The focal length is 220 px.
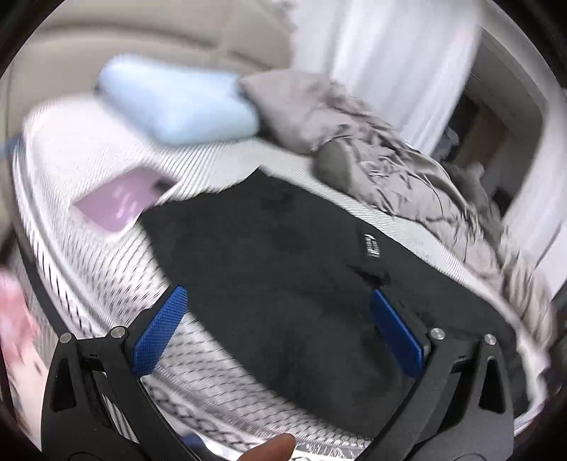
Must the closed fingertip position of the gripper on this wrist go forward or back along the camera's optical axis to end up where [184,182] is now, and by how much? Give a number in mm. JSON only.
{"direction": "forward", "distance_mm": 191}

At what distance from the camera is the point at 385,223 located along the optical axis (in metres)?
0.576

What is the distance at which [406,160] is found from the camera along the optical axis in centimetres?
80.9

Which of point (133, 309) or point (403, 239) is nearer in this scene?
point (133, 309)

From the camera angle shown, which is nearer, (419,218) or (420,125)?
(419,218)

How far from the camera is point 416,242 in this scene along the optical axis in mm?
564

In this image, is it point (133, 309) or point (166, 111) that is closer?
point (133, 309)

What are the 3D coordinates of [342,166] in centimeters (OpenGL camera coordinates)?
(18.8, 16.6, -59.3)

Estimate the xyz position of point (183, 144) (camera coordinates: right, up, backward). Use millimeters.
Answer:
(-202, 173, -416)

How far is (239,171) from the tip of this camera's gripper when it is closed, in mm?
353

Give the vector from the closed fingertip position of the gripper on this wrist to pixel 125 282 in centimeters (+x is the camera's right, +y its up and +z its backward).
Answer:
(-12.9, -1.4, -1.7)

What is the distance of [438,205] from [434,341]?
0.849m

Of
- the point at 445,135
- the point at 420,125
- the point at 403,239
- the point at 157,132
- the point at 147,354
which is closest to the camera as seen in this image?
the point at 147,354

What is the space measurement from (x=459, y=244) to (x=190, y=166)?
93.0 centimetres

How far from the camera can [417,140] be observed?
4.891ft

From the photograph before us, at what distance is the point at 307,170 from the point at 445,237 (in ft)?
1.963

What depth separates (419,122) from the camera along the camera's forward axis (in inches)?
55.49

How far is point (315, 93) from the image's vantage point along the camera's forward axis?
0.720 metres

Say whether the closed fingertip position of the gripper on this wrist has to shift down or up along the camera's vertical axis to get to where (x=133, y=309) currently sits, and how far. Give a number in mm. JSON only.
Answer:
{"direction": "down", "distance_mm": 33}

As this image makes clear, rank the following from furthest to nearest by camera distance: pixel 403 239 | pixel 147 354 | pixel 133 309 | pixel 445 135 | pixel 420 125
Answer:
pixel 445 135 → pixel 420 125 → pixel 403 239 → pixel 133 309 → pixel 147 354

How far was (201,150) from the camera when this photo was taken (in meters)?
0.451

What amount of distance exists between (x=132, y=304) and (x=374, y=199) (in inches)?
25.53

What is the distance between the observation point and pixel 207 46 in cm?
74.9

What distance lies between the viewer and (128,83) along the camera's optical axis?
32.5 cm

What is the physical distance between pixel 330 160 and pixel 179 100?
17.14 inches

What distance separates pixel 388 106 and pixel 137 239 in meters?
1.988

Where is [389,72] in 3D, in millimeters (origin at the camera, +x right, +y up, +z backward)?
(943, 1286, -1326)
